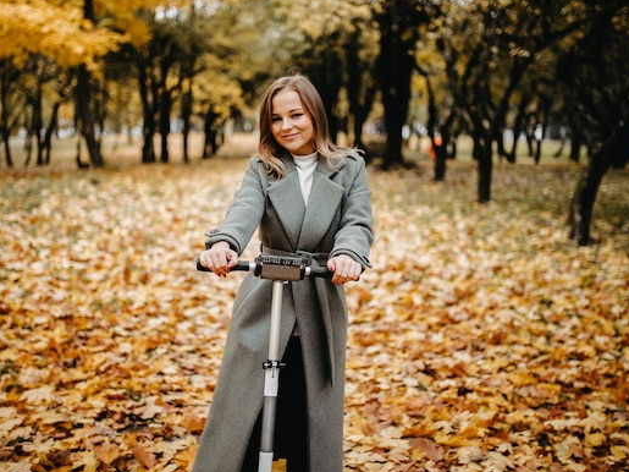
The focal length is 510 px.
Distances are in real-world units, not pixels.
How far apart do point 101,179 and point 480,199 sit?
9.76 meters

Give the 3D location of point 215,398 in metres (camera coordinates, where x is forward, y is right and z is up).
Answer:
(2.43, -0.48, -0.78)

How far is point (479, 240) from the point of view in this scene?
902 centimetres

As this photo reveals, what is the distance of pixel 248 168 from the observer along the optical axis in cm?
240

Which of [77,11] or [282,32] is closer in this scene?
[77,11]

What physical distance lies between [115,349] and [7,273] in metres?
2.37

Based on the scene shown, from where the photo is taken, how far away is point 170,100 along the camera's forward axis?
22370 mm

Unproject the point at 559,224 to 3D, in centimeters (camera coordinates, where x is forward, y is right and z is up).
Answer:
(1018, 487, 23)

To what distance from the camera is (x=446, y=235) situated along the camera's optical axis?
30.7 feet

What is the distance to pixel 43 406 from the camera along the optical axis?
3607mm

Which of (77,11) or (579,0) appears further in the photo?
(77,11)

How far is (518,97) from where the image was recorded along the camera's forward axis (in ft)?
76.8

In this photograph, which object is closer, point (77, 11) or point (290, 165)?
point (290, 165)

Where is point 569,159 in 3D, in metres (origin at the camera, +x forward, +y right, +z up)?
(25.38, 12.63, 3.78)

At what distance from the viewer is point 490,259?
7.93 meters

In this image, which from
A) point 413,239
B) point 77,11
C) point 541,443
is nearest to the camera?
point 541,443

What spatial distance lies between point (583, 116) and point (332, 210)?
1905 cm

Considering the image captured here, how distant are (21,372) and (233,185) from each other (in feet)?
36.8

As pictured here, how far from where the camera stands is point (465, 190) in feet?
48.0

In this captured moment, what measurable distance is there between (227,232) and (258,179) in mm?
393

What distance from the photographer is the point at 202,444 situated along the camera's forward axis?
97.9 inches

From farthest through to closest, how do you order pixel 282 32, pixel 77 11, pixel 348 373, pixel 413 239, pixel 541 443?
pixel 282 32 > pixel 77 11 > pixel 413 239 > pixel 348 373 > pixel 541 443

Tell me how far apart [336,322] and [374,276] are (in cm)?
488
